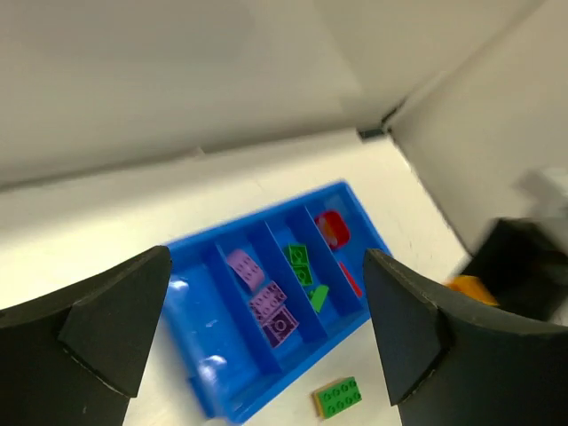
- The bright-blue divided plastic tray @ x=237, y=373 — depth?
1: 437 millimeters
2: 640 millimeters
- 1: 437 millimeters
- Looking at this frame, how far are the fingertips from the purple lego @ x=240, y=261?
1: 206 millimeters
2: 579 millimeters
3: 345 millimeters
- 3: 345 millimeters
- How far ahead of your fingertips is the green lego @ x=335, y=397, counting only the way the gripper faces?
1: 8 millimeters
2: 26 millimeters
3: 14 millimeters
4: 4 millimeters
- 2: 26 millimeters
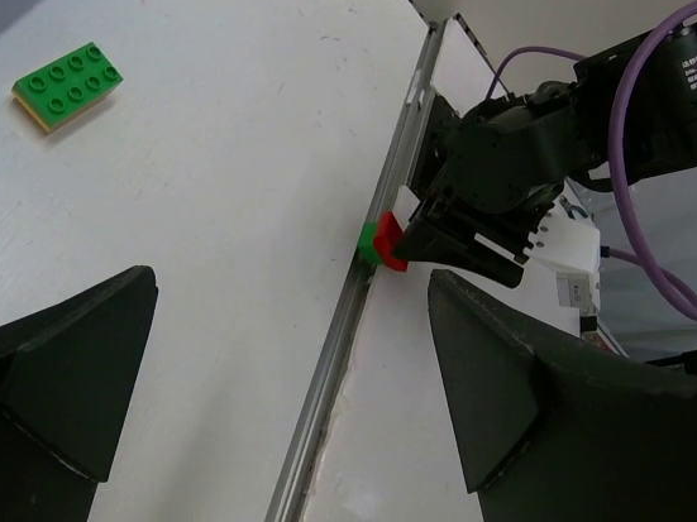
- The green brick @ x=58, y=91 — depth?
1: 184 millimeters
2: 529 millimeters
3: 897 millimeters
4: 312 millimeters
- 4: 312 millimeters
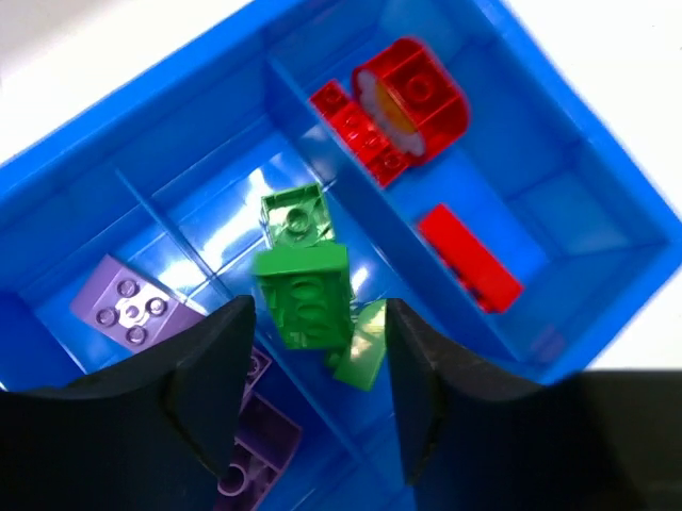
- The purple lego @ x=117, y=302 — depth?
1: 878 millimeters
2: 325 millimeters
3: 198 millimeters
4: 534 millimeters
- 3: 198 millimeters
